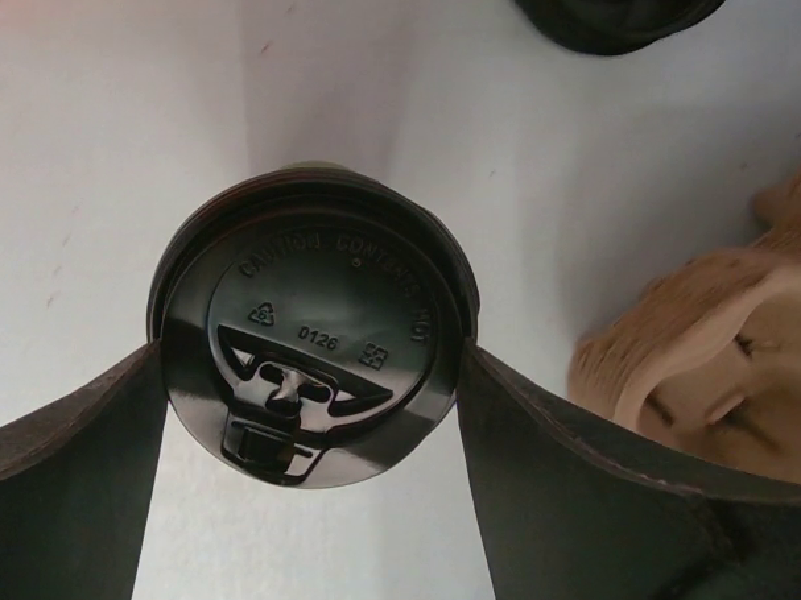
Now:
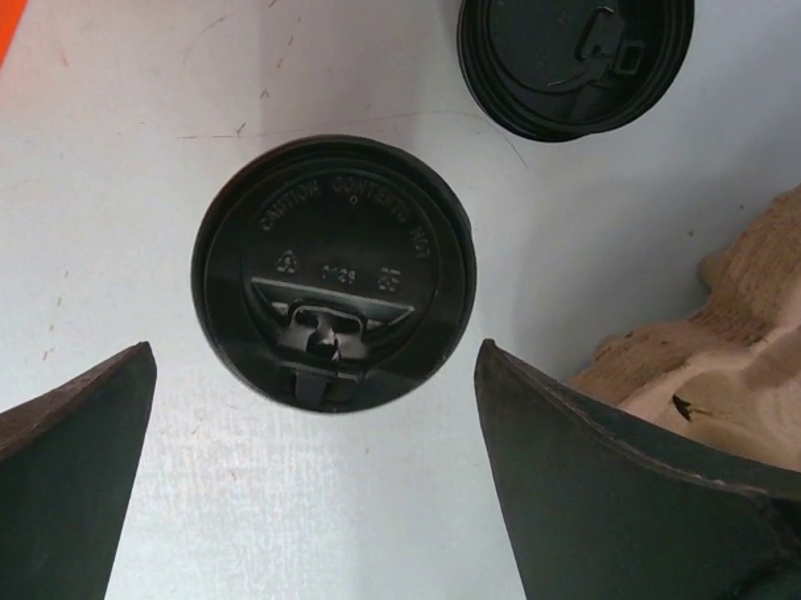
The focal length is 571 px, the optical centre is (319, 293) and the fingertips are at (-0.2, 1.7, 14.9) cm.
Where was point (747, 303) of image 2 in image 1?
out of view
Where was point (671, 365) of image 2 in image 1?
[747, 283]
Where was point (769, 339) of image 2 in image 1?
out of view
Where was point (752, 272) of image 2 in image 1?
out of view
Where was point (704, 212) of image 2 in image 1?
[758, 143]
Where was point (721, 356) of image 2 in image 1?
out of view
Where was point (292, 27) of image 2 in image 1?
out of view
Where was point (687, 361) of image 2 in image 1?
[766, 275]
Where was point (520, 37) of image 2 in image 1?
out of view
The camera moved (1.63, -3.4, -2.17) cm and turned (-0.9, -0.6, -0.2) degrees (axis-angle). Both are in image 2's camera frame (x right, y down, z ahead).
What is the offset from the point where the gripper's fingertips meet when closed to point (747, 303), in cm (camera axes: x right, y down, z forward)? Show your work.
In image 1: out of view, so can't triangulate
Depth ~ 22.9 cm
Right of the camera ~ 17.4 cm
Down from the camera ~ 0.4 cm
Offset = (right, down, depth) - fingertips = (17.4, 0.4, 22.9) - (-0.2, 1.7, 14.9) = (17.6, -1.3, 8.0) cm
Would closing now pinch that exact spot? no
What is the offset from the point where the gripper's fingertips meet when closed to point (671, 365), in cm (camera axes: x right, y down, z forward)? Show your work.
In image 1: (747, 283)
Lens distortion: small
Corrected for the turn = (747, 283) rotated by (0.9, 0.6, 0.2) degrees = (757, 275)
Shift in y = 275 - 365 = -90 px
Pixels from centre = 275 - 293 = -18 px
Depth = (focal length * move down - pixels from centre * move ahead) / shift = (571 * (-3.4) - (-18) * (-2.17)) / (-90) = (-1941.4 - 39.06) / (-90) = -1980.46 / (-90) = 22.0 cm
Right of the camera = (x - centre x) * depth / focal length = (671 - 319) * 22.0 / 571 = 13.6 cm
Down from the camera = (y - centre y) * depth / focal length = (365 - 293) * 22.0 / 571 = 2.8 cm
Offset = (right, down, depth) - fingertips = (13.6, 2.8, 22.0) - (-0.2, 1.7, 14.9) = (13.8, 1.1, 7.1) cm
Would closing now pinch that exact spot? no
